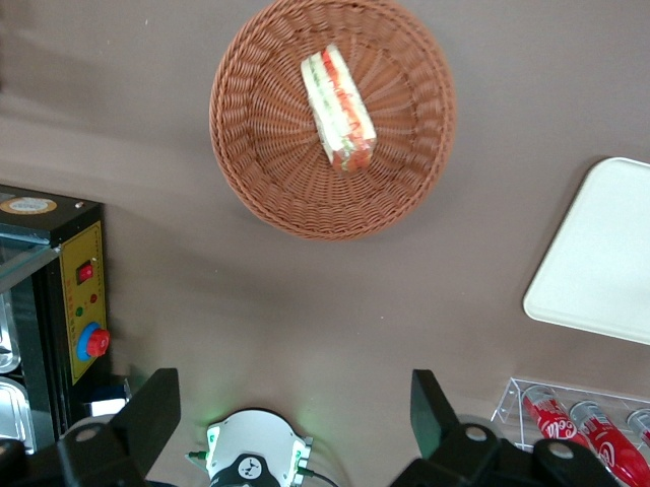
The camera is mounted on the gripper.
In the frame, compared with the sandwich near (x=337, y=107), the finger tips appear lower.
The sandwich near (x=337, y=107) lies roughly 13 in from the fingertips.
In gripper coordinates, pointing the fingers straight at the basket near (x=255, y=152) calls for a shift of 3 in left and 5 in up.
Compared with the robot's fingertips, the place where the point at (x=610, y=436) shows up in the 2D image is lower.
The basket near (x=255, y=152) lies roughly 16 in from the fingertips.
